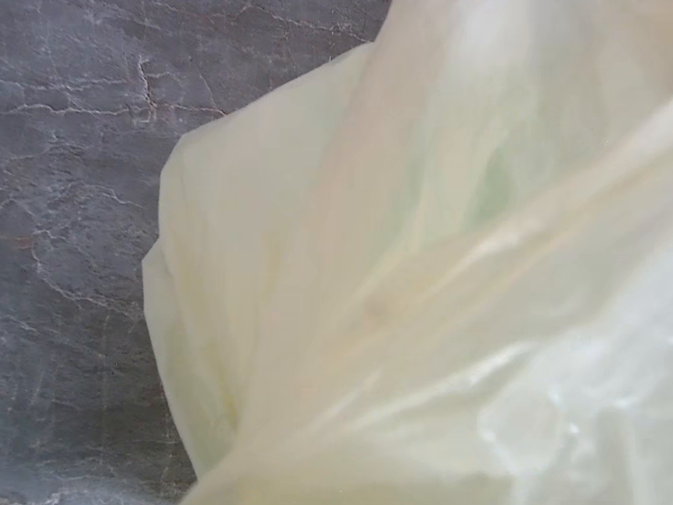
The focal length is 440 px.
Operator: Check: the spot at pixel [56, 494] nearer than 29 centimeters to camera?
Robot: yes
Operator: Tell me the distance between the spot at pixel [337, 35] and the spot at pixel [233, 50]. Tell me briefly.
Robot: 4.9 centimeters
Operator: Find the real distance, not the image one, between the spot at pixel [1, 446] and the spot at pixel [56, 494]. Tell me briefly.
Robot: Roughly 2.1 centimeters in a straight line.
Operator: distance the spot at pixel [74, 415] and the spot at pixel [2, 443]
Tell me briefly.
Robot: Best guess: 1.9 centimeters.
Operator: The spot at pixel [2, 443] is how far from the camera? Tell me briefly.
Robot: Maybe 11.7 centimeters.
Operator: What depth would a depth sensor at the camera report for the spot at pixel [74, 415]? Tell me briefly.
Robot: That's 12.6 centimeters.
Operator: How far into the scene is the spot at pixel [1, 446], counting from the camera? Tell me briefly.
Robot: That's 11.6 centimeters.
